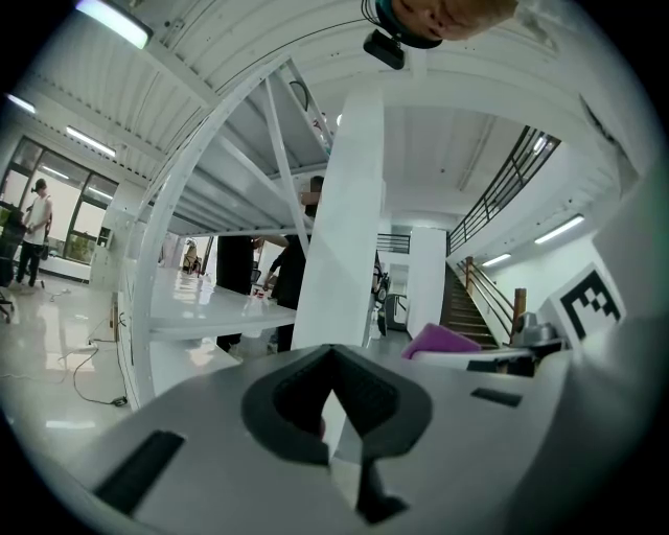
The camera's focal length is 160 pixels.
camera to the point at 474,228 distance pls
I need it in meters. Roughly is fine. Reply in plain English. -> Looking through the camera, the point at 474,228 is about 3.55 meters away.
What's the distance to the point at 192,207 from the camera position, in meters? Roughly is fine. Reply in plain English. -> The estimated depth of the point at 192,207 from the camera is 0.65 meters.
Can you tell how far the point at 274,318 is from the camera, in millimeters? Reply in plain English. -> In camera coordinates, the point at 274,318 has a depth of 502 millimeters.
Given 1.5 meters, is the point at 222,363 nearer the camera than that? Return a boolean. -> True
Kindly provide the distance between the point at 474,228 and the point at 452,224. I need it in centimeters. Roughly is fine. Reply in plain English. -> The straight-line distance between the point at 474,228 and the point at 452,224 is 174 centimeters.
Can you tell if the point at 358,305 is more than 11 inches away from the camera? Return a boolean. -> True
